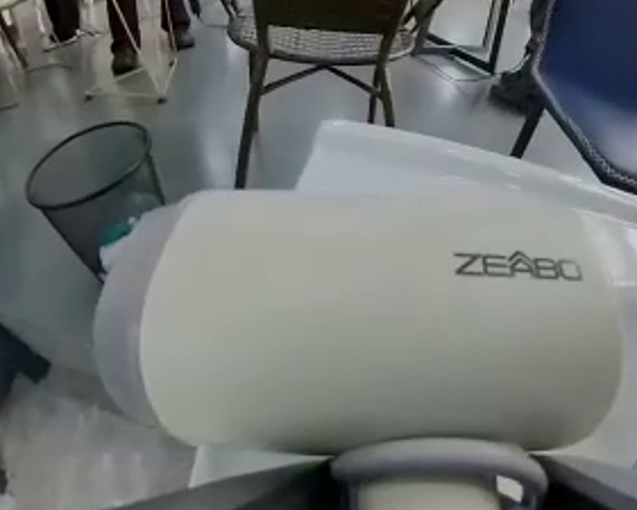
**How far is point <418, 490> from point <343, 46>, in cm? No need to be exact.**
73 cm

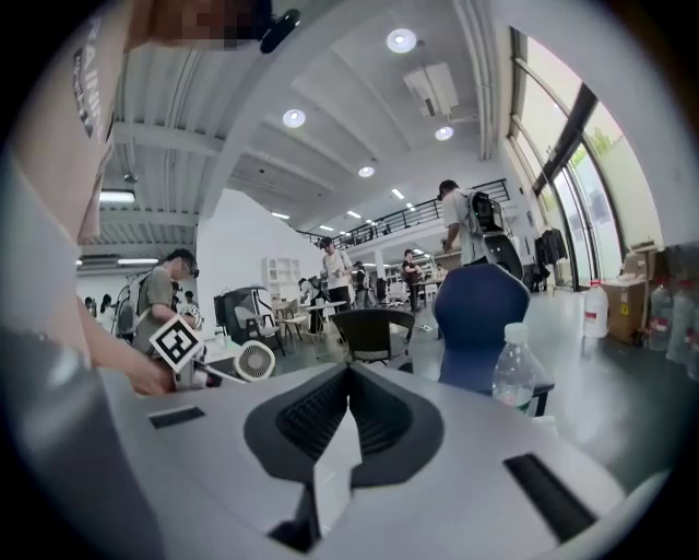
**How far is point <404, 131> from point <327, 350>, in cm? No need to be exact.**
701 cm

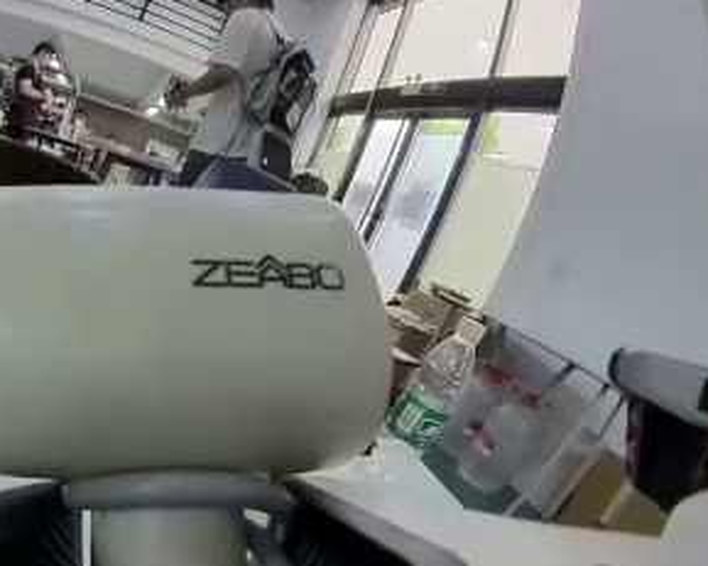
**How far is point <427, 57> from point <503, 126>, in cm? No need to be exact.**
158 cm

